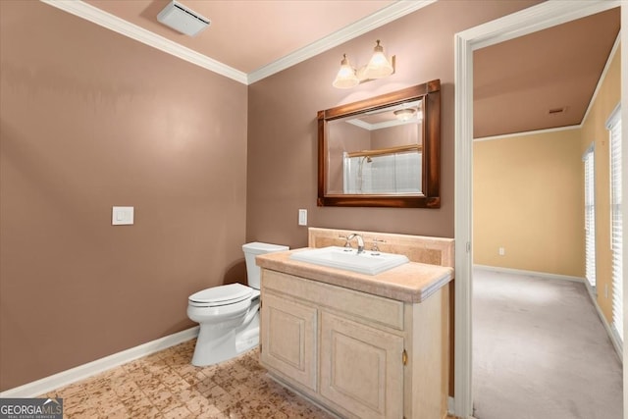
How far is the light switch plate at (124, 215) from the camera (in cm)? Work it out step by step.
Edge pixels: (111, 215), (134, 215)
Real size ≈ 16.5 cm
Size in pixels = 134 − 111 = 23 px
Focal length ≈ 290 px
Distance = focal length × real size ÷ size in pixels = 290 × 16.5 ÷ 23 = 208.0 cm
